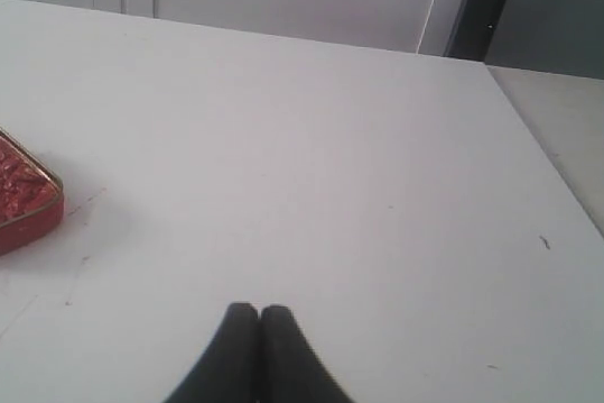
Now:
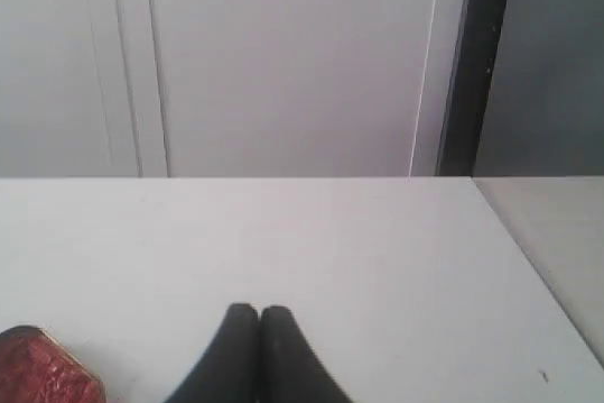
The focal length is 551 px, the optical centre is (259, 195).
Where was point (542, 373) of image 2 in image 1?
[544, 240]
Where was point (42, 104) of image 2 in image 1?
out of view
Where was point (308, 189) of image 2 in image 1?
[310, 50]
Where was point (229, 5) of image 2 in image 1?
out of view
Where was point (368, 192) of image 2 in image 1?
[374, 61]
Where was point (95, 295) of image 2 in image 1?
[62, 112]
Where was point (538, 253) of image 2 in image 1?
[549, 138]
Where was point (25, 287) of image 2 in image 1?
out of view
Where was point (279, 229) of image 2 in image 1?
[274, 81]
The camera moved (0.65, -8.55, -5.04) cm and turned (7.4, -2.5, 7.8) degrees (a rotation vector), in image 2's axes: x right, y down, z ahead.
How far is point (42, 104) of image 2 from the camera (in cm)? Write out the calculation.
Same point in image 1: out of view, so can't triangulate
Depth by eye: about 83.5 cm
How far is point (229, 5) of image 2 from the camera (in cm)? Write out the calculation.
Same point in image 1: out of view, so can't triangulate
Depth by eye: about 75.9 cm
